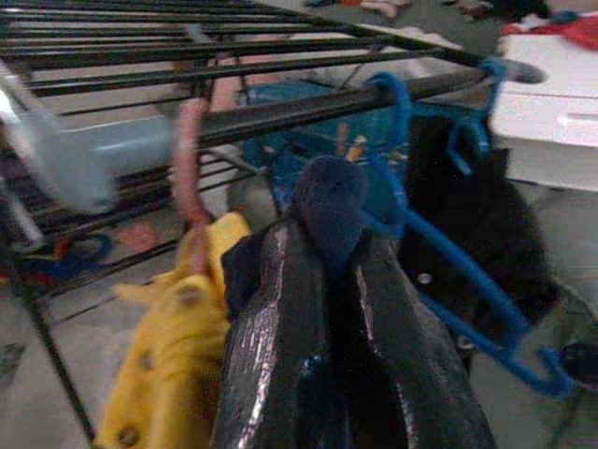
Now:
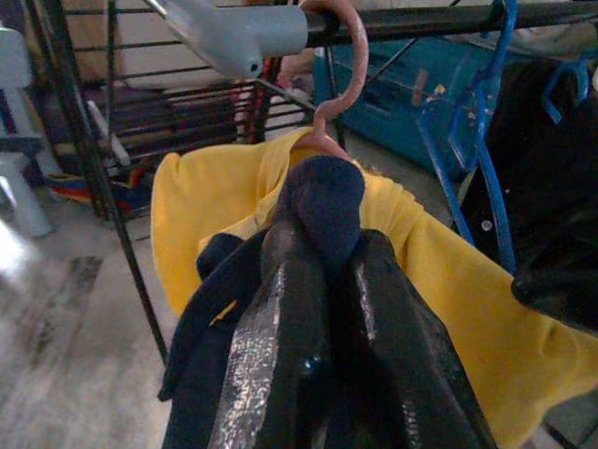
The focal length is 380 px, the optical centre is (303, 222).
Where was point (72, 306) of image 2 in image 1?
out of view
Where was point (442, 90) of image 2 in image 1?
[362, 139]
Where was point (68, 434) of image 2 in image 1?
out of view
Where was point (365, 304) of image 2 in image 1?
on the gripper
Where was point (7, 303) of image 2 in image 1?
out of view
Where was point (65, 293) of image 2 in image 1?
out of view
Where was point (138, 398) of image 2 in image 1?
out of view
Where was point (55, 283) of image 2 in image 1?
out of view
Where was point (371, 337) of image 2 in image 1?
on the gripper
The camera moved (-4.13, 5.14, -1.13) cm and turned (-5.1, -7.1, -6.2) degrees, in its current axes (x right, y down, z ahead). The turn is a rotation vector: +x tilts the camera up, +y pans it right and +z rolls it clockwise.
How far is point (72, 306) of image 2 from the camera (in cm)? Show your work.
In image 1: out of view, so can't triangulate
Depth ≈ 99.2 cm
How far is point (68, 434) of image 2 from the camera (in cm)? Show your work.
In image 1: out of view, so can't triangulate
Depth ≈ 75.0 cm
